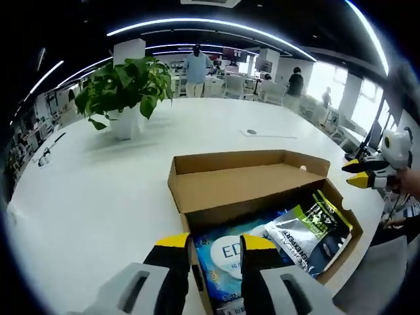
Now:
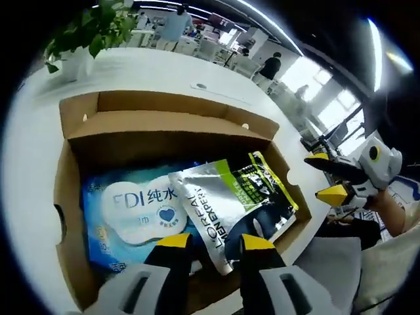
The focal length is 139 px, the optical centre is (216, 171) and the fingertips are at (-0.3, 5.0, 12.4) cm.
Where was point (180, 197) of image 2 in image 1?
[274, 240]
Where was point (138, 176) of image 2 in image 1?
[239, 230]
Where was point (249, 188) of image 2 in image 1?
[317, 222]
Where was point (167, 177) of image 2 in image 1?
[262, 227]
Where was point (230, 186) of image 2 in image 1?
[305, 224]
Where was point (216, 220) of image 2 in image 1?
[300, 250]
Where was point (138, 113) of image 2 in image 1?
[216, 174]
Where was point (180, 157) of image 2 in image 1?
[267, 210]
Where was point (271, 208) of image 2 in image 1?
[334, 233]
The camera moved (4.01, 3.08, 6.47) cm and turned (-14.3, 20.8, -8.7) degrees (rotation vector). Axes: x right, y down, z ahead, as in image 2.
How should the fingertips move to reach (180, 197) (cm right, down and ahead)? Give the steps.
In image 1: (274, 240)
Lens distortion: too large to triangulate
Depth ≈ 13.4 cm
Right of the camera ≈ -3.7 cm
Down from the camera ≈ 2.7 cm
Offset = (right, down, depth) - fingertips = (-3.7, 2.7, 13.4) - (-0.3, 5.0, 12.4) = (-3.4, -2.3, 1.0) cm
Between the fingers? no
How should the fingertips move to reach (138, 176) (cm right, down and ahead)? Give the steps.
In image 1: (239, 230)
Lens distortion: too large to triangulate
Depth ≈ 14.2 cm
Right of the camera ≈ -9.0 cm
Down from the camera ≈ 0.7 cm
Offset = (right, down, depth) - fingertips = (-9.0, 0.7, 14.2) - (-0.3, 5.0, 12.4) = (-8.7, -4.3, 1.8) cm
Between the fingers? no
